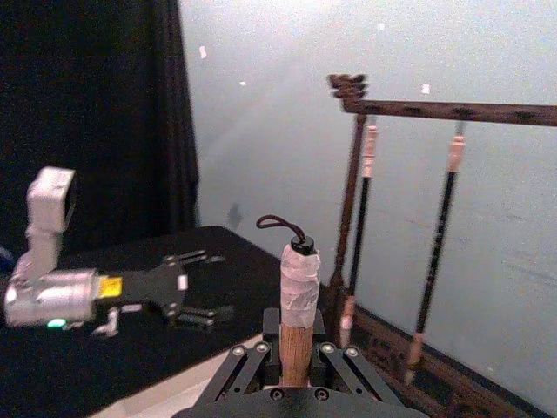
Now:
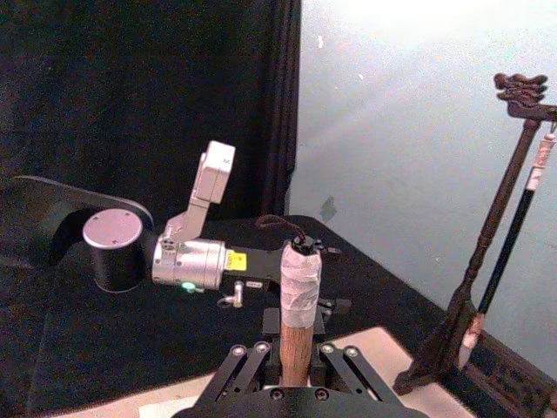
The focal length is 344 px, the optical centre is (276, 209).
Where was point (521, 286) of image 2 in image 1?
[397, 263]
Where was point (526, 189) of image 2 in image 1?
[363, 176]
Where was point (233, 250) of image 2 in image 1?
[108, 276]
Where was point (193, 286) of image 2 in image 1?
[64, 322]
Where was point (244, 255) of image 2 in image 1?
[119, 279]
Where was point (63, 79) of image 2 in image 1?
out of view
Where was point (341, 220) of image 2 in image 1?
[247, 226]
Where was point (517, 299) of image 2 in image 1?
[396, 274]
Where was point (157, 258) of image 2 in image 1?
[10, 300]
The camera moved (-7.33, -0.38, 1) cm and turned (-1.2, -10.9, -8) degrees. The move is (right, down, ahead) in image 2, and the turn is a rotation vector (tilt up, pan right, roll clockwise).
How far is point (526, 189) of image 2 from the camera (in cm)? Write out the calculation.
Match in image 1: (363, 176)
Lens distortion: small
With the camera's turn undone = (363, 176) rotated by (1.2, 10.9, 8) degrees = (442, 184)
Parallax in x = 442 - 526 = -84 px
Pixels from centre = 442 - 276 = 166 px
Depth = (focal length × move right - pixels from centre × move ahead) / parallax = (344 × (-7.33) - 166 × 1) / (-84) = (-2521.52 - 166) / (-84) = -2687.52 / (-84) = 32.0 cm
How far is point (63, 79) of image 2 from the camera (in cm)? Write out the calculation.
Match in image 1: out of view, so can't triangulate
Depth ≈ 77.6 cm
